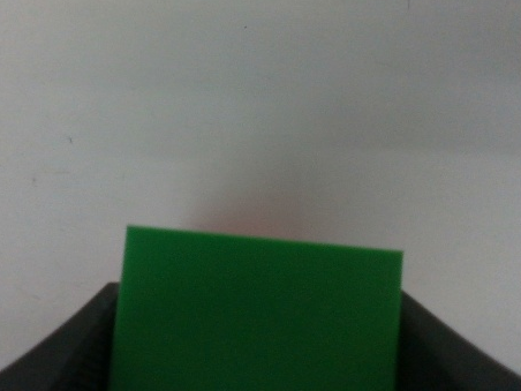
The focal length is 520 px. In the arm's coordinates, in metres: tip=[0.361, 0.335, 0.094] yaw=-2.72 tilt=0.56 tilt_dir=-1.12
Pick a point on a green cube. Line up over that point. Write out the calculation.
Green cube: at (254, 314)
Spot straight below the gripper: (248, 321)
Gap right in the picture: about 0.001 m
Gap up in the picture: about 0.002 m
Picture right, in the arm's axes = (cos(yaw), sin(yaw)) = (cos(-2.72), sin(-2.72)) = (-0.912, -0.409)
Picture up, in the arm's axes = (-sin(yaw), cos(yaw)) = (0.409, -0.912)
Move = gap right * picture right + gap up * picture up = 0.001 * (-0.912, -0.409) + 0.002 * (0.409, -0.912) = (0.000, -0.002) m
Target = tip + move = (0.361, 0.335) + (0.000, -0.002) = (0.361, 0.333) m
Distance to move = sqrt(0.000^2 + (-0.002)^2) = 0.002 m
Lined up before the move (within 0.02 m)? 0.002 < 0.02, so yes
